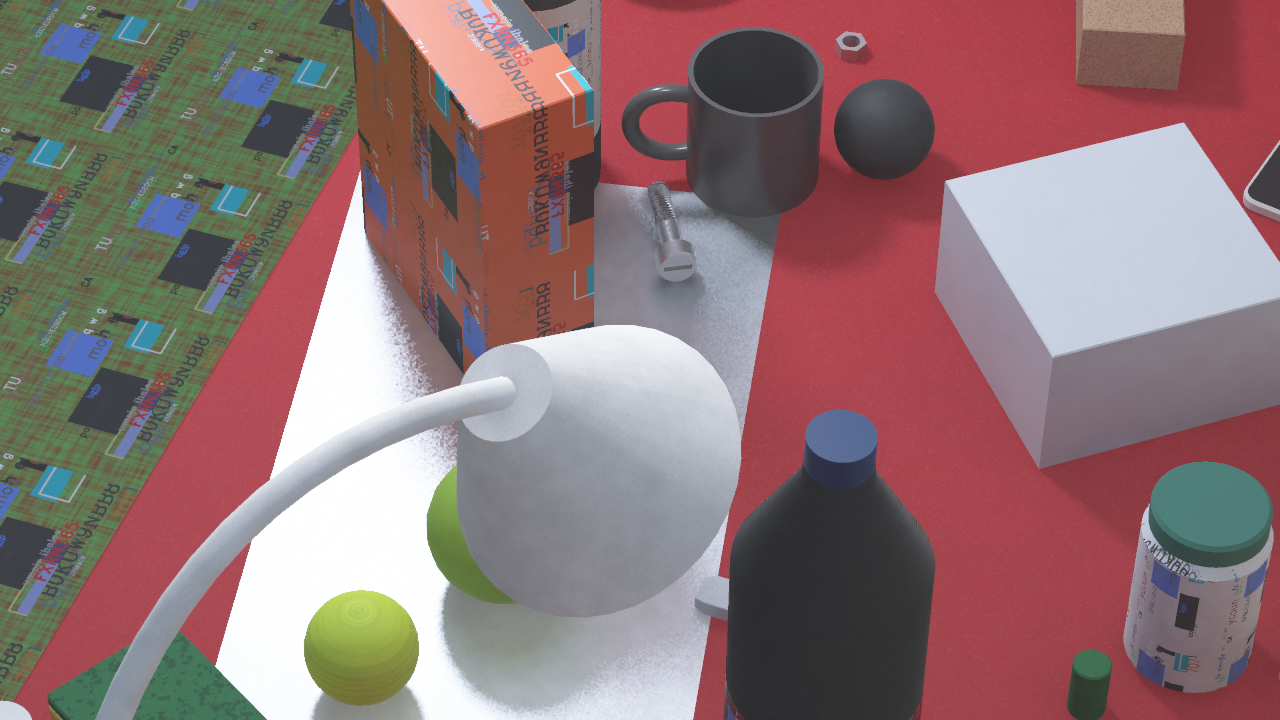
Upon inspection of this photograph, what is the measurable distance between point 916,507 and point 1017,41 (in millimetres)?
377

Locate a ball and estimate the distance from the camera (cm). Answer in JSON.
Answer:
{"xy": [884, 129], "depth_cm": 204.2}

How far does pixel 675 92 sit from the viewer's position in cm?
203.4

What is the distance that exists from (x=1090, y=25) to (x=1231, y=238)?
229 millimetres

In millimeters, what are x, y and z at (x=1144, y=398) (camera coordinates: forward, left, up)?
(1918, -263, -20)

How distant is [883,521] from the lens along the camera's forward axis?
5.047ft

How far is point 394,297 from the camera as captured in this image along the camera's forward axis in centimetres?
201.4

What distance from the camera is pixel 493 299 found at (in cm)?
190.0

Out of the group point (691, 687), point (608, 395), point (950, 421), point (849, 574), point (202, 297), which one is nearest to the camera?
point (608, 395)

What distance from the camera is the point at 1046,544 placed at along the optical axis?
1893 mm

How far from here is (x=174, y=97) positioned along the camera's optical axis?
3.44m

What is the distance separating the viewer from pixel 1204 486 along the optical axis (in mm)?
1773

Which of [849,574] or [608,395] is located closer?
[608,395]

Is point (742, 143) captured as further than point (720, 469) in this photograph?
Yes

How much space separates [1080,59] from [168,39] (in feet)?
5.07

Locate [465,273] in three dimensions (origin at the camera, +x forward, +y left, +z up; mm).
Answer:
(1909, 91, 45)

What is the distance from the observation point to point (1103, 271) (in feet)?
6.27

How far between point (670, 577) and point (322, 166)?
1961mm
